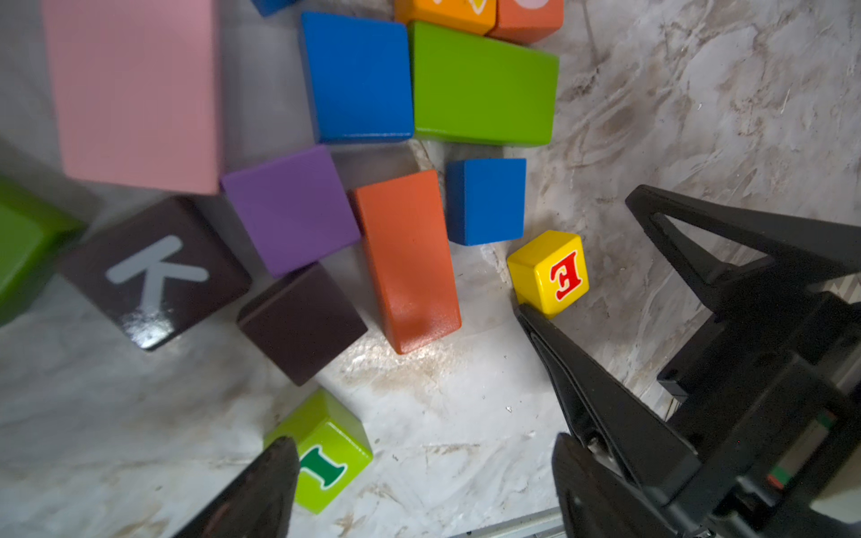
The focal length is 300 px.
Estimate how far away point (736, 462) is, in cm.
10.0
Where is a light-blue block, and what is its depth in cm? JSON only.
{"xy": [357, 51], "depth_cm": 8.4}
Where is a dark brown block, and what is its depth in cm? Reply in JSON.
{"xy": [303, 322], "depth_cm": 9.6}
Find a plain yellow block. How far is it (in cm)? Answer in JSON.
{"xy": [548, 266], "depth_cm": 13.0}
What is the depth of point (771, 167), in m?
0.234
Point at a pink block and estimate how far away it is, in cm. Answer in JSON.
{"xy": [132, 53], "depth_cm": 6.7}
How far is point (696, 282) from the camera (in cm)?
16.5
